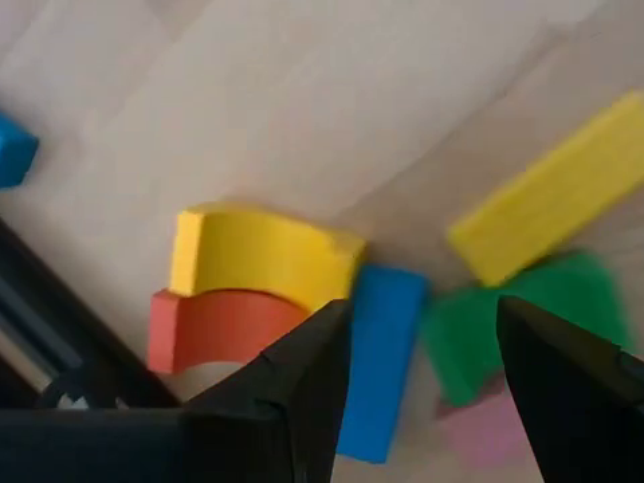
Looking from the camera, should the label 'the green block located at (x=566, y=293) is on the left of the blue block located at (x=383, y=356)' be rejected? yes
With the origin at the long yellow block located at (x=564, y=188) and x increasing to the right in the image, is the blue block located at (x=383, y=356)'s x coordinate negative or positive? negative
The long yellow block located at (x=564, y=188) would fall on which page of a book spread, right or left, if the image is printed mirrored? left
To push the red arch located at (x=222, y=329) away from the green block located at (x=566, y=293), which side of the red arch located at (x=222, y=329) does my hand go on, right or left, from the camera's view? right
